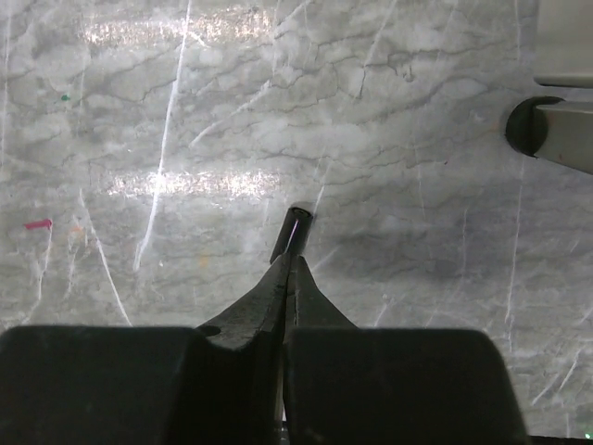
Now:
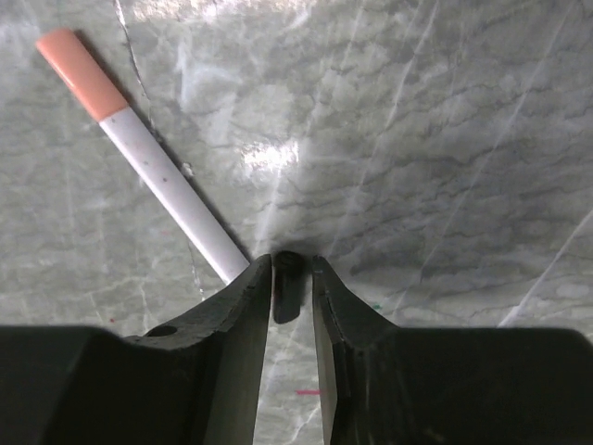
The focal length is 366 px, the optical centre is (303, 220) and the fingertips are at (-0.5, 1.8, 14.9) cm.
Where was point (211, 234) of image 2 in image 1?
out of view
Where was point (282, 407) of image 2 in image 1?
[17, 251]
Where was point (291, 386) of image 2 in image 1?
[18, 217]
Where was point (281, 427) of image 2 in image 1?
[24, 282]
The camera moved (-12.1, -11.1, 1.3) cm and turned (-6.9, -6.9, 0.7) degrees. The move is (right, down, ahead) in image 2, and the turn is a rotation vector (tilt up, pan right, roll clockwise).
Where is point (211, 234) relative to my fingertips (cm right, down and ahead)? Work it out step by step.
Same point in image 1: out of view, so can't triangulate
Depth by eye ≈ 14.6 cm
Right of the camera = (x − centre x) × depth / focal length = (211 − 303) × 14.6 / 366 = -3.7 cm
Down from the camera = (y − centre y) × depth / focal length = (234 − 220) × 14.6 / 366 = 0.6 cm
From the fingertips = (right, down, depth) − fingertips = (-3.7, 0.6, 14.6) − (-0.5, 1.8, 14.9) = (-3.2, -1.2, -0.3) cm
Between the fingers? maybe
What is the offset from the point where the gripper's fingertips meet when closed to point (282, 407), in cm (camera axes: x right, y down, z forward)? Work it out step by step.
Same point in image 1: (17, 251)
Lens distortion: small
Without the rotation = (17, 251) rotated by (6.9, 6.9, -0.7) degrees = (83, 209)
Parallax in x = 83 − 282 = -199 px
Pixels from centre = 83 − 303 = -220 px
Depth = (focal length × move right − pixels from centre × move ahead) / parallax = (366 × (-12.1) − (-220) × 1.3) / (-199) = (-4428.6 − (-286)) / (-199) = -4142.6 / (-199) = 20.8 cm
Right of the camera = (x − centre x) × depth / focal length = (282 − 303) × 20.8 / 366 = -1.2 cm
Down from the camera = (y − centre y) × depth / focal length = (407 − 220) × 20.8 / 366 = 10.6 cm
From the fingertips = (right, down, depth) − fingertips = (-1.2, 10.6, 20.8) − (-0.5, 1.8, 14.9) = (-0.7, 8.8, 5.9) cm
Between the fingers? no
